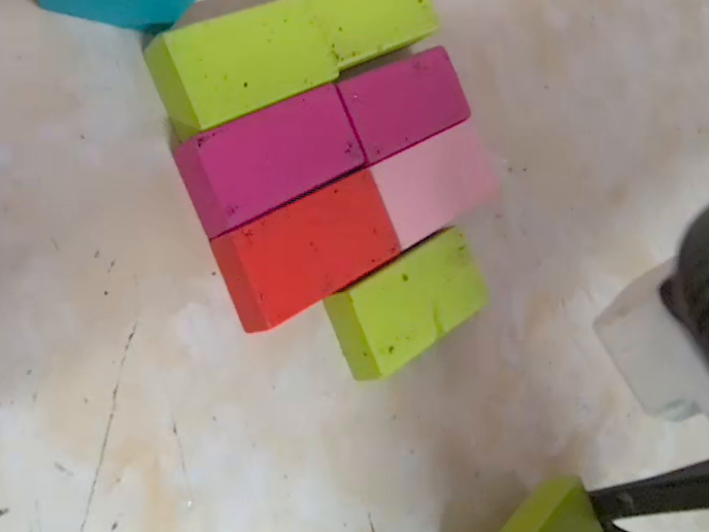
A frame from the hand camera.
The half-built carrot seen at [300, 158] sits 8.7 inches from the camera.
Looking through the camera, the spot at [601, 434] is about 12.6 inches away.
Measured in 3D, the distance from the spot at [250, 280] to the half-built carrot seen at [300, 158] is 1.7 inches.
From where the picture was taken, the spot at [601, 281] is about 13.3 inches away.
